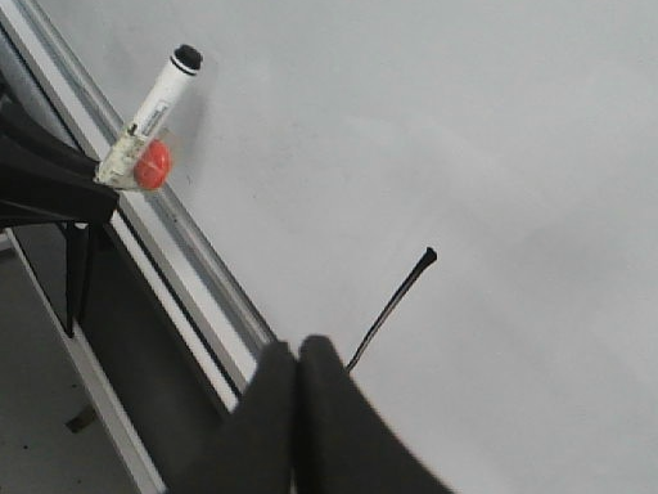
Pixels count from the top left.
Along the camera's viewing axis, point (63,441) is 117.9 centimeters out.
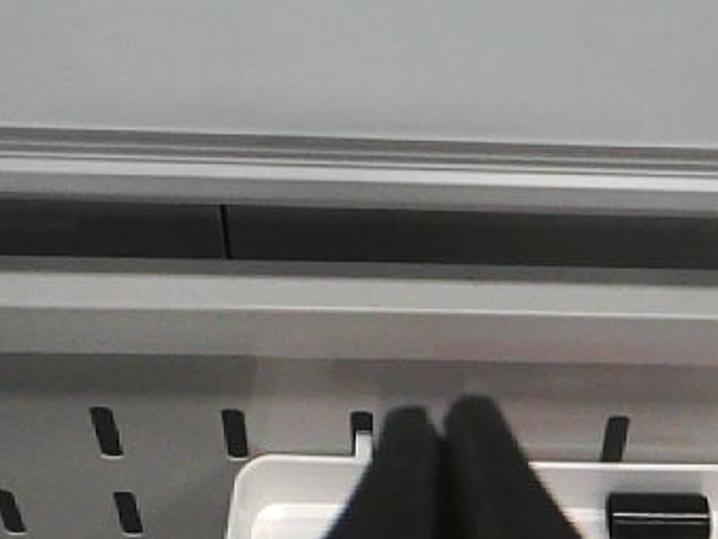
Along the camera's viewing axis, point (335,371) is 33.4 centimeters out.
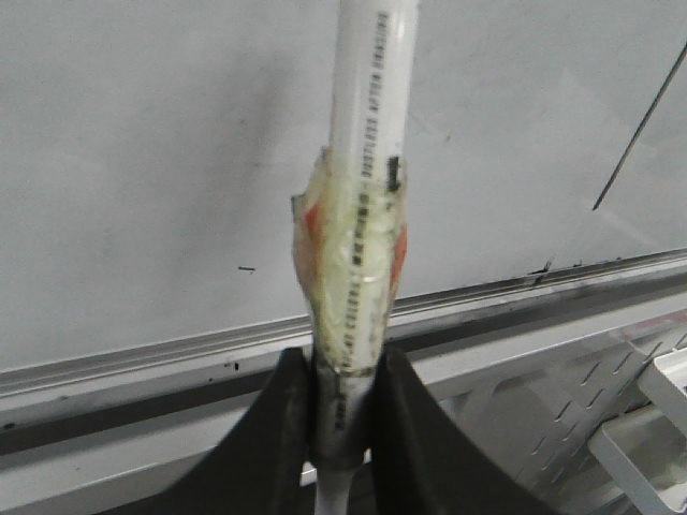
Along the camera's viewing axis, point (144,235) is 13.1 centimeters out.
